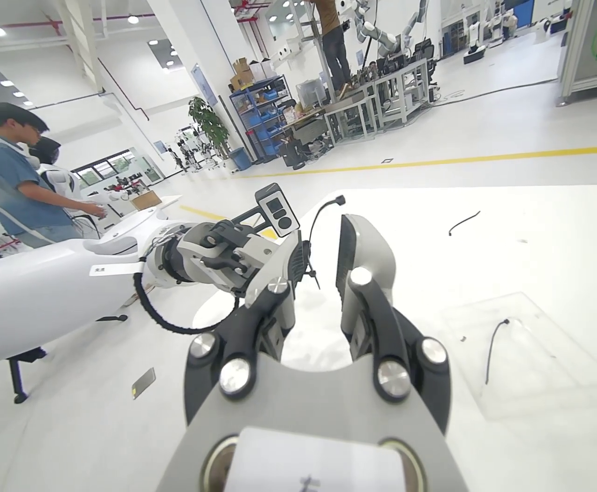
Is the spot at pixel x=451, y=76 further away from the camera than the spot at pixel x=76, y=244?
yep
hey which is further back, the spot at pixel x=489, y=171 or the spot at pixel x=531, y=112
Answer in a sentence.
The spot at pixel x=531, y=112 is the farther one.
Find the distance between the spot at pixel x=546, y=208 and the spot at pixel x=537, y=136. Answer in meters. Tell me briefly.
Estimated: 2.31 metres.
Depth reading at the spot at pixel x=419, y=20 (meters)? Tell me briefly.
3.43 metres, roughly.
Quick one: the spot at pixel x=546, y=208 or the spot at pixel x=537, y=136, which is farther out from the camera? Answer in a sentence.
The spot at pixel x=537, y=136 lies farther out.
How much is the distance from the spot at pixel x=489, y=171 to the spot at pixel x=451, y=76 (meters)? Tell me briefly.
roughly 4.42 metres
